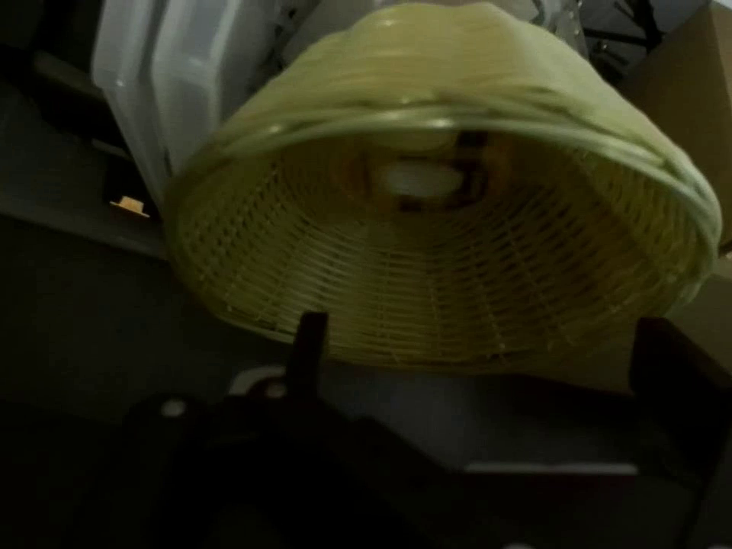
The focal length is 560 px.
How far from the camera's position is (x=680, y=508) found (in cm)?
7.7

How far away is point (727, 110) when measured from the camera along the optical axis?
17.8 cm

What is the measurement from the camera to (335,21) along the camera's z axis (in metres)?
0.224

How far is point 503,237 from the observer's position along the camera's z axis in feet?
0.822

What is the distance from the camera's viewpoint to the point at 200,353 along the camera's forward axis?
375 millimetres

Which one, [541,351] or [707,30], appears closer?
[707,30]

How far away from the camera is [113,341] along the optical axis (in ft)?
1.194

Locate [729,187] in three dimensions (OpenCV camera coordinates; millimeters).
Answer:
(112, -27, 169)

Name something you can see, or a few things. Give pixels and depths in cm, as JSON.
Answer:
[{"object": "basket", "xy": [317, 268], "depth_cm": 30.6}]

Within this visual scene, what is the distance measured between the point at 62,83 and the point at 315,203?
0.118 metres

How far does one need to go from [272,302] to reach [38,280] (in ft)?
0.589

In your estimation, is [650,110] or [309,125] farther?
[650,110]

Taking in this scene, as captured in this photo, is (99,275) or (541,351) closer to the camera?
(541,351)

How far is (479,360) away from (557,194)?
0.094 metres

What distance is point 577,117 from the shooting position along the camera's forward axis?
0.108 meters

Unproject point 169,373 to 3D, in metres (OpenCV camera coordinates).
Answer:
(-0.128, 0.065, 0.369)

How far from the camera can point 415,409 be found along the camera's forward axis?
1.221 feet

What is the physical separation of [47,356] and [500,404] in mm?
295
